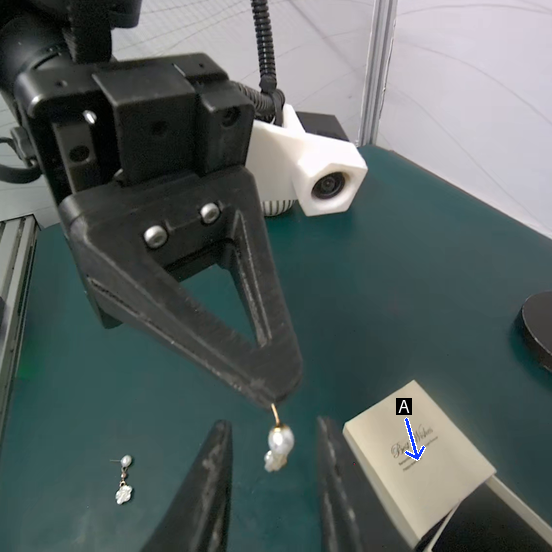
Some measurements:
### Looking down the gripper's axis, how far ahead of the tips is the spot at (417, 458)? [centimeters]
10.0

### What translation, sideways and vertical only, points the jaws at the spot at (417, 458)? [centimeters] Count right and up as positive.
(+11.8, -15.8)

